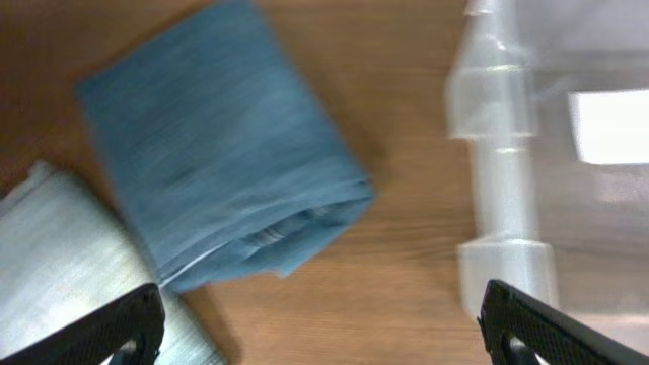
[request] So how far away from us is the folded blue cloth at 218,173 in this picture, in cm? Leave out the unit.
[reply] 27.1
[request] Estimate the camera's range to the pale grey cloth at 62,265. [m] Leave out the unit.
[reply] 0.280
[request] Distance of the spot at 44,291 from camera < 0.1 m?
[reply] No.
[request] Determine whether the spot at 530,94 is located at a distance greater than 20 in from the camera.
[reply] No.
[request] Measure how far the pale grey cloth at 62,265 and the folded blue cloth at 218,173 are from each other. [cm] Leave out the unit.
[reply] 15.9
